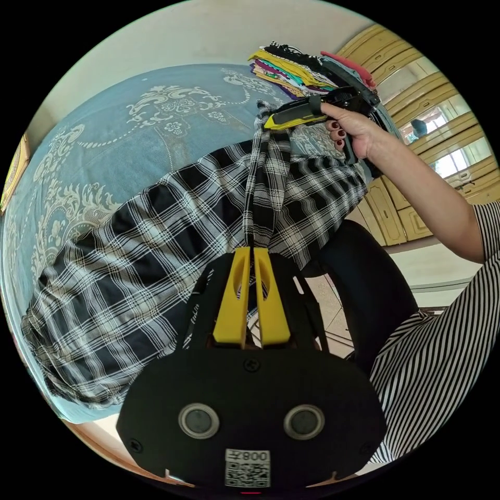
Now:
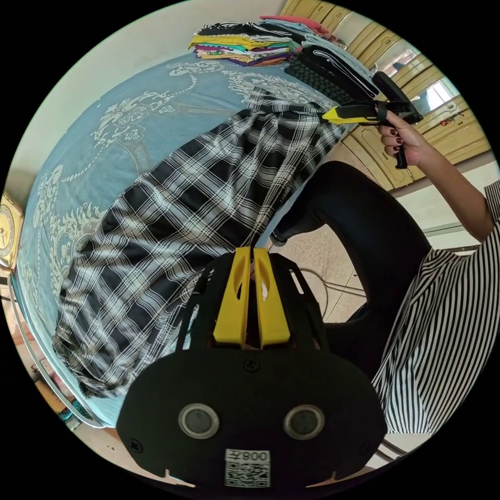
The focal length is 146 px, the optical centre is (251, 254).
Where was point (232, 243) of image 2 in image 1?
hidden
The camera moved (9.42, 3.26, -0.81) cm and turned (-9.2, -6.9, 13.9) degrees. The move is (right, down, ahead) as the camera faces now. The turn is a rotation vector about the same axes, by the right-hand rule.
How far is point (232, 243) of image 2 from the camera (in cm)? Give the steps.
Match in image 1: hidden, so can't triangulate
Depth ~ 26.0 cm
